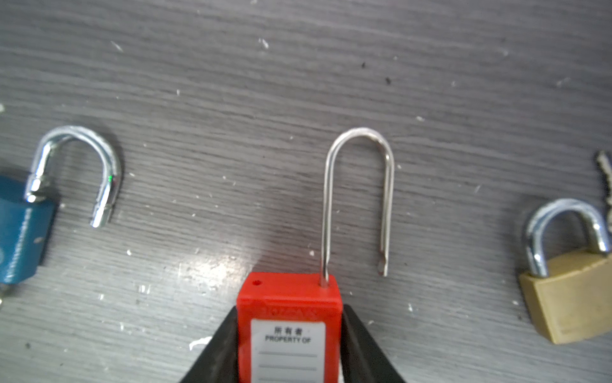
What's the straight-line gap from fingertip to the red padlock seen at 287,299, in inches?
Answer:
0.9in
